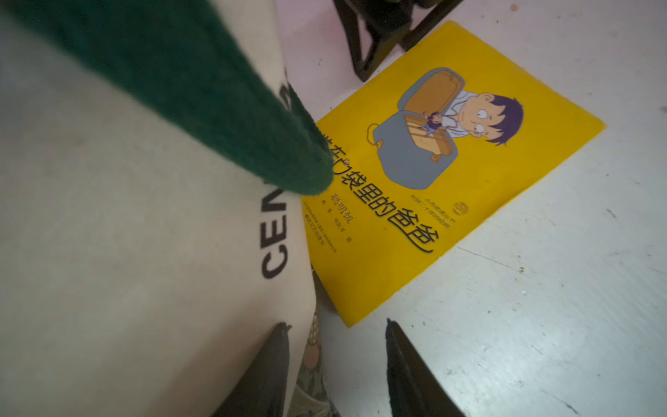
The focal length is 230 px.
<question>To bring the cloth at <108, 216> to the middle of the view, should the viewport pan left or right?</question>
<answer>Left.</answer>
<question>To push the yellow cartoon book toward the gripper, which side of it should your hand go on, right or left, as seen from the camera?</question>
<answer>Right.</answer>
